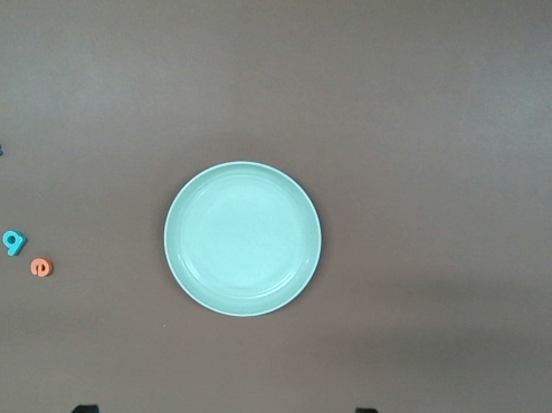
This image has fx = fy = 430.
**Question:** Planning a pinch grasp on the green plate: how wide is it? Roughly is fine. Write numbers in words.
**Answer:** twenty centimetres

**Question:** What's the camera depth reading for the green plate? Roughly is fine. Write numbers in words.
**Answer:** fifty-seven centimetres

